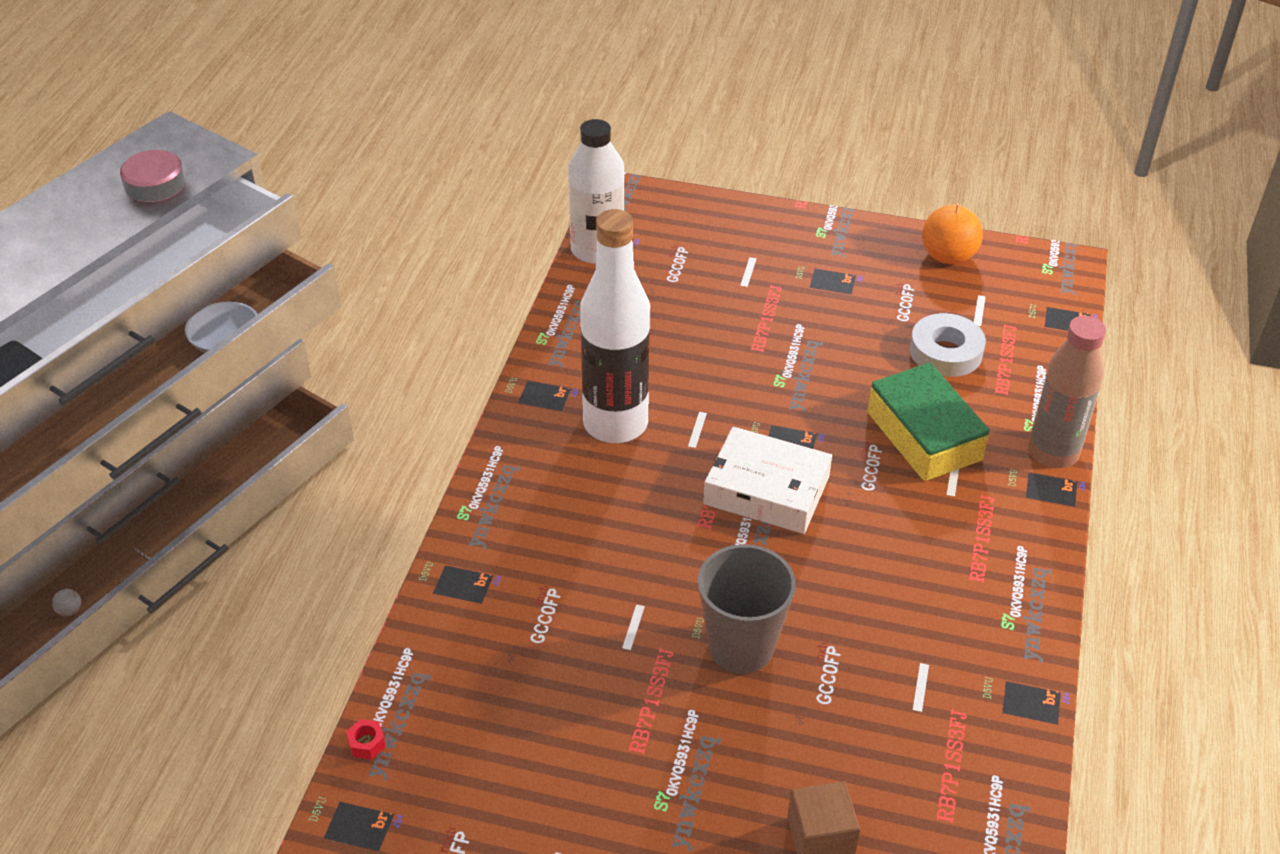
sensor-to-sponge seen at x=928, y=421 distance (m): 1.4
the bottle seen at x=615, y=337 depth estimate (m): 1.3
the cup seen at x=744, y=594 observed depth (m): 1.3
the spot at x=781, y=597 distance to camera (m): 1.2
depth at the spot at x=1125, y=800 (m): 2.1
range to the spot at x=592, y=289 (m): 1.3
